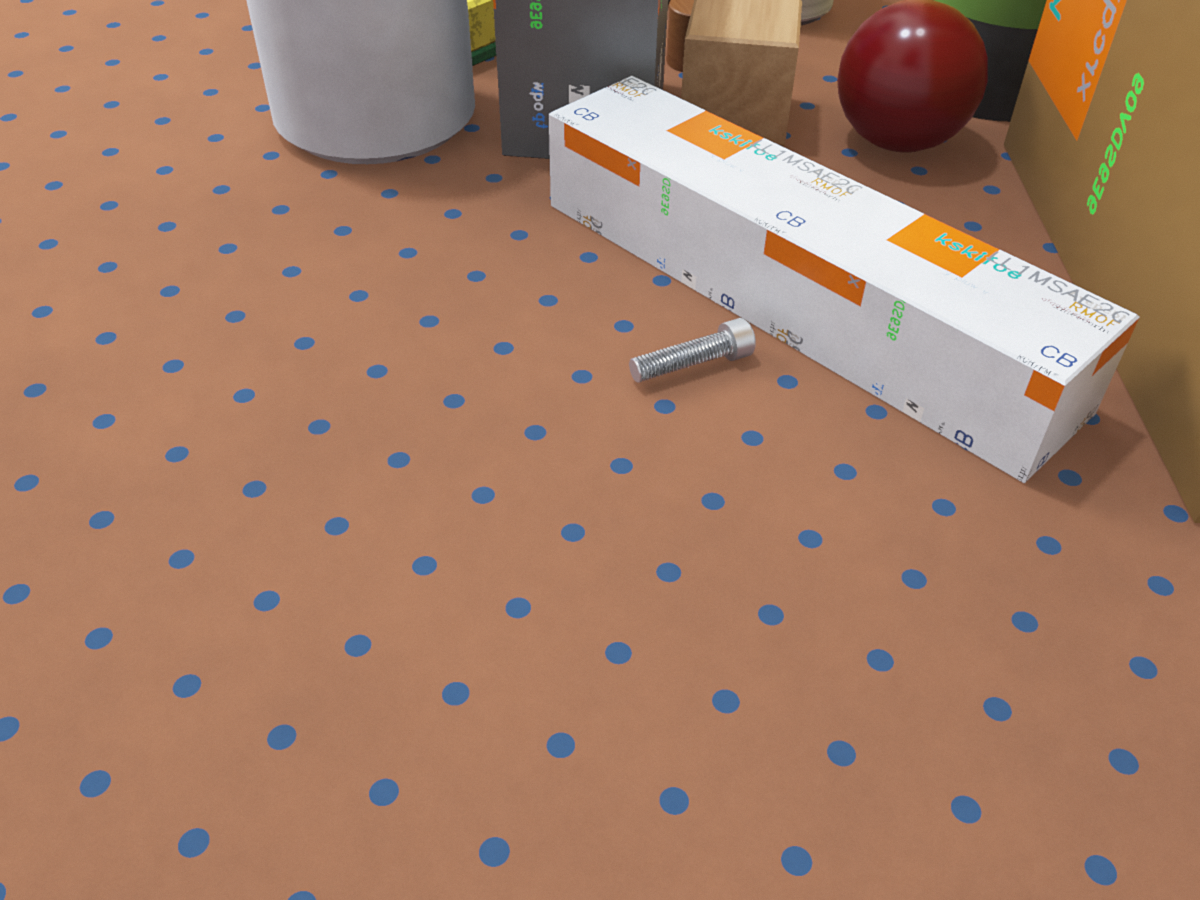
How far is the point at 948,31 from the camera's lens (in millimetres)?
401

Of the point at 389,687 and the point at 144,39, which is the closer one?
the point at 389,687

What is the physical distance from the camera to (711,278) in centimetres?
36.4

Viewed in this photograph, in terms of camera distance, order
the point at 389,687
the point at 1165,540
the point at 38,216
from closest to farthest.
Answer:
1. the point at 389,687
2. the point at 1165,540
3. the point at 38,216

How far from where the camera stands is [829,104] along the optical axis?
0.470 m

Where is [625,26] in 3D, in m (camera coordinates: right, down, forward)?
(0.009, -0.153, 0.393)

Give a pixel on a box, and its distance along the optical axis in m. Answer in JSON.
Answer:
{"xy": [842, 273], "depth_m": 0.321}

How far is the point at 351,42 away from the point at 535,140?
7.8cm

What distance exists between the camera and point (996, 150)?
0.444 metres

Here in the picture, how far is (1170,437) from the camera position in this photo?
31.4 cm

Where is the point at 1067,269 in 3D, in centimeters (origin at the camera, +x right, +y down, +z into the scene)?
(16.5, -6.4, 38.4)

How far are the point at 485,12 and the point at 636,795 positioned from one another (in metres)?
0.365

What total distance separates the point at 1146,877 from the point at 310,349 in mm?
270

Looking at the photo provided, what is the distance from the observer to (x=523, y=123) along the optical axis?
425 mm

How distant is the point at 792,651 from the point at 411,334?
0.165m

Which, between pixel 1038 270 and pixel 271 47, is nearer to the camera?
pixel 1038 270

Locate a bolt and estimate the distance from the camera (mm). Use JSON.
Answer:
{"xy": [697, 351], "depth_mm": 338}

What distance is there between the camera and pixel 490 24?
1.595 feet

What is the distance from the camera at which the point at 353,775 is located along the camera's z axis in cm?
24.5
